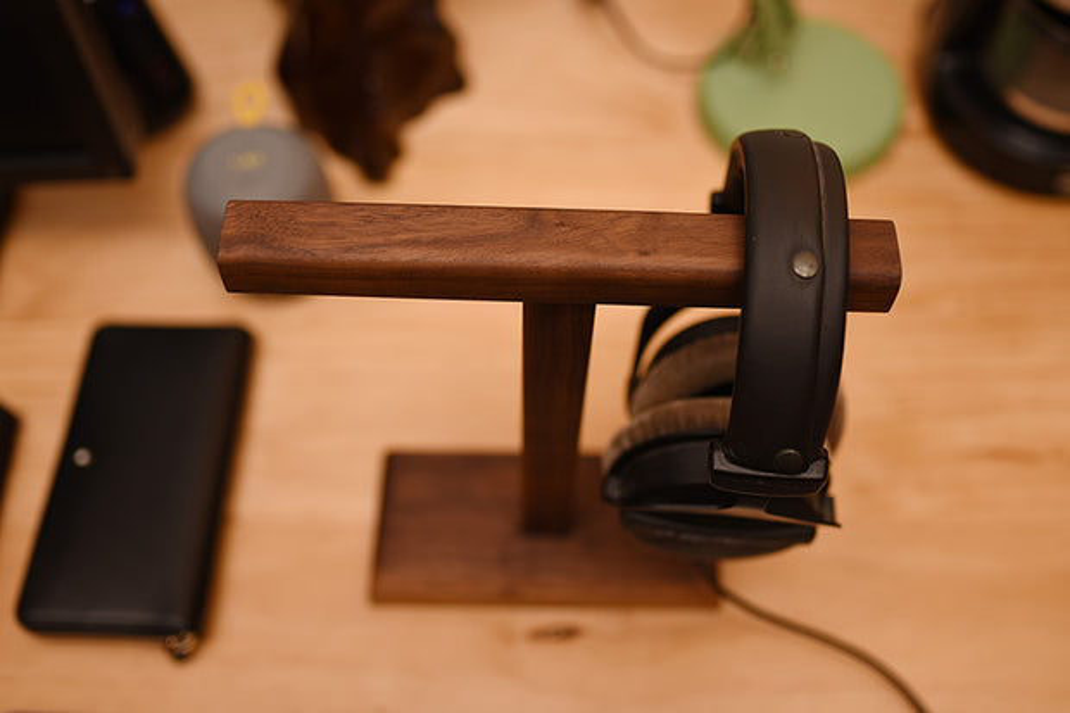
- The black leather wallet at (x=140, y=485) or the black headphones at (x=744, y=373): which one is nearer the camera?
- The black headphones sits closer.
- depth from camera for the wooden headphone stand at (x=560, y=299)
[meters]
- Maybe 0.515 m.
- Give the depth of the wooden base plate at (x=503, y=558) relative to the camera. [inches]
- I'd say 29.2 in.
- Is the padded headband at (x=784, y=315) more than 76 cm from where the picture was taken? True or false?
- False.
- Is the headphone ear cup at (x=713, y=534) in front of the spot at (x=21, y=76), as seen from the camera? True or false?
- True.
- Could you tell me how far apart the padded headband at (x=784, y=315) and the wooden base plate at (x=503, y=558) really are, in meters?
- Approximately 0.322 m.
